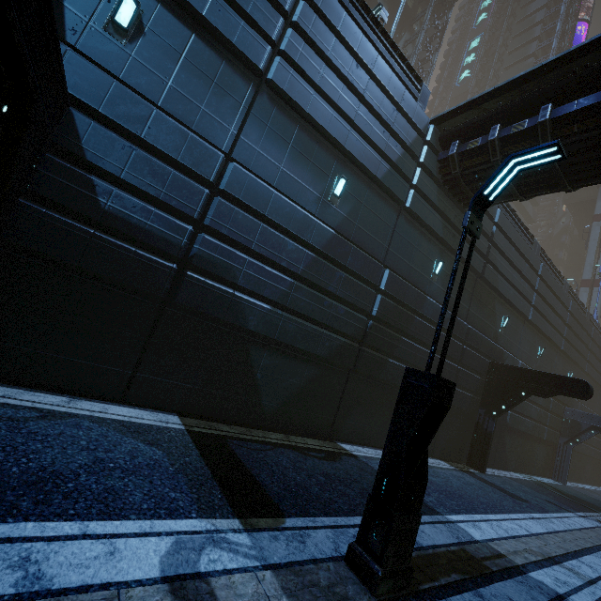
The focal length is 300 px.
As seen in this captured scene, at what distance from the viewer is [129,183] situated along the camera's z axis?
234 inches

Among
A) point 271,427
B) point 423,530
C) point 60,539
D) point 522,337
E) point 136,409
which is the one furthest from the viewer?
point 522,337

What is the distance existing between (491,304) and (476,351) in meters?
2.56

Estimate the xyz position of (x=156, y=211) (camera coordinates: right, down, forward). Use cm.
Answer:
(-299, -184, 623)

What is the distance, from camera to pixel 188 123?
669 centimetres

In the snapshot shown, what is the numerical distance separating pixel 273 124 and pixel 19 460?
8.20 metres

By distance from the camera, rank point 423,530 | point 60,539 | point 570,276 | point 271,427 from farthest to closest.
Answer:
1. point 570,276
2. point 271,427
3. point 423,530
4. point 60,539

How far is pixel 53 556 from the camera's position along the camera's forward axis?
8.00 feet

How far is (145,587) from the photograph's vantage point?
7.95 feet

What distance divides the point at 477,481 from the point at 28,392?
13.8 metres

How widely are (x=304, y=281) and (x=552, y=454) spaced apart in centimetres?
2391

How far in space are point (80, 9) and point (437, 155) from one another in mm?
11149

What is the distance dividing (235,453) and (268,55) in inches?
361

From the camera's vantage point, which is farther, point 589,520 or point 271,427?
point 589,520

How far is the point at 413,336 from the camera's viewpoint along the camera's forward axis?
11.2m

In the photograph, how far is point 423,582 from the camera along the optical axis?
3807 mm

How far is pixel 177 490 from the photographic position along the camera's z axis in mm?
3932

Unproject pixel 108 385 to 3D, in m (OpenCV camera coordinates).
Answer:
(-3.89, 1.72, 6.09)

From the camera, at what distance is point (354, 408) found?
32.7 feet

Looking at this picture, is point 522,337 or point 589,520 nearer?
point 589,520

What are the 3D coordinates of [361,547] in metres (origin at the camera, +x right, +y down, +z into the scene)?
(0.72, 2.94, 3.56)

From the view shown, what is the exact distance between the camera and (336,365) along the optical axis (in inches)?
372

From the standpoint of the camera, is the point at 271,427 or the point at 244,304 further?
the point at 271,427
